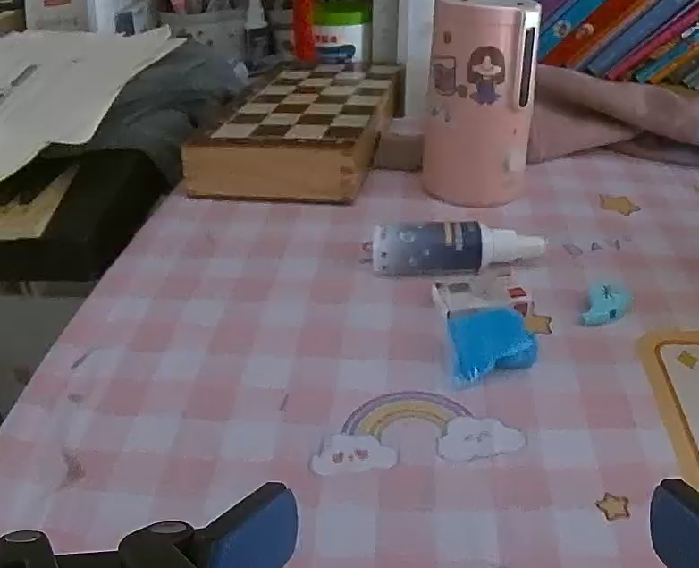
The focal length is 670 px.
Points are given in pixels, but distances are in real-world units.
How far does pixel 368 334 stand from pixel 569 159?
33.3cm

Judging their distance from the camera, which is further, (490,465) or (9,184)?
(9,184)

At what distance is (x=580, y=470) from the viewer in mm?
294

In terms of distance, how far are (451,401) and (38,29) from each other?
707mm

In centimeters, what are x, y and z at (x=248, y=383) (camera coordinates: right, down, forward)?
(-5.6, 5.3, 35.8)

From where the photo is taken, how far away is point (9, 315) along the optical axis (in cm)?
104.3

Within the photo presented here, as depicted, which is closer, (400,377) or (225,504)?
(225,504)

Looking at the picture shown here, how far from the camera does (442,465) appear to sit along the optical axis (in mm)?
303

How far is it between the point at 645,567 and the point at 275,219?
1.196 feet

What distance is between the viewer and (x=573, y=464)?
29.7cm

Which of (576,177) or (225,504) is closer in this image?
(225,504)

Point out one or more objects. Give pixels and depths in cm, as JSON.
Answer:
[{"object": "worktop", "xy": [188, 339], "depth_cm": 39.3}, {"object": "smooth cylindrical spray bottle", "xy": [451, 247], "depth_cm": 42.4}, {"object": "small flat card packet", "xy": [478, 295], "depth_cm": 39.3}]

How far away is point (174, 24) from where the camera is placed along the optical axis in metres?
0.830

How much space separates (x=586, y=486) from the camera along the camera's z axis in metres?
0.286

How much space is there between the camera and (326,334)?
39.2cm

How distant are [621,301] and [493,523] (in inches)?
7.36

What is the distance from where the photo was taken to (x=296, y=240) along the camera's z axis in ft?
1.599

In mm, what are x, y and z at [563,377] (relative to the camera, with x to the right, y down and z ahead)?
(116, 51, 350)
